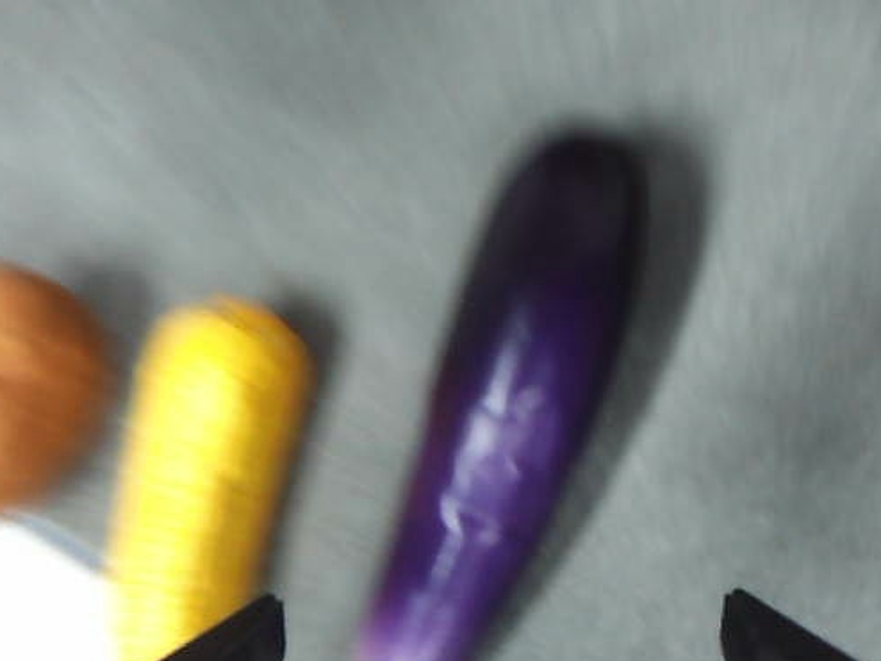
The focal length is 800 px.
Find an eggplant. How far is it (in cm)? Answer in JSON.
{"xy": [507, 448], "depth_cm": 20.7}
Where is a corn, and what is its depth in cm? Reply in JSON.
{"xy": [205, 471], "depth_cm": 23.9}
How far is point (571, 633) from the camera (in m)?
0.238
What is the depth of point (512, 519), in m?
0.211
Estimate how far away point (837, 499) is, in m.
0.216
